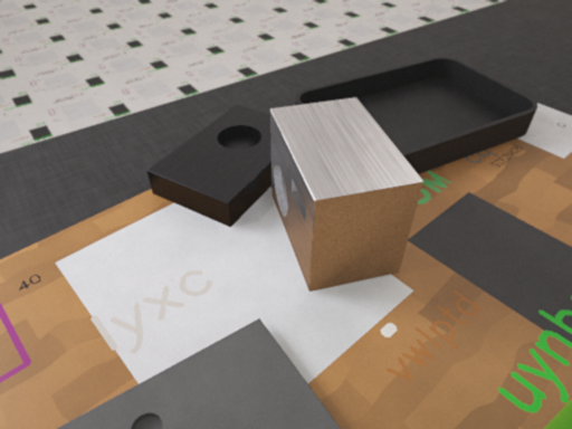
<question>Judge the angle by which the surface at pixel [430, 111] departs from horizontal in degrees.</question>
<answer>0°</answer>
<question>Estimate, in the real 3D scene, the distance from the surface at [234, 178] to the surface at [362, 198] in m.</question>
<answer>0.117 meters</answer>
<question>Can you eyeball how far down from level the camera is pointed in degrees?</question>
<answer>42°</answer>
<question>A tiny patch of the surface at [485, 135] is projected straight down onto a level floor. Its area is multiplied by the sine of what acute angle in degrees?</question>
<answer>0°</answer>
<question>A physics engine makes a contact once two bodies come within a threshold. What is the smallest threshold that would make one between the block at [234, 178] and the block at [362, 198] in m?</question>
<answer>0.007 meters</answer>
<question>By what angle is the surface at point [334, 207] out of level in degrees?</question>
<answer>90°</answer>
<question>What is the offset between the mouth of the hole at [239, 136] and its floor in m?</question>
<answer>0.009 meters</answer>
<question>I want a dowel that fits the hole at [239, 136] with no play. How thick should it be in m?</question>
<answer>0.035 meters</answer>
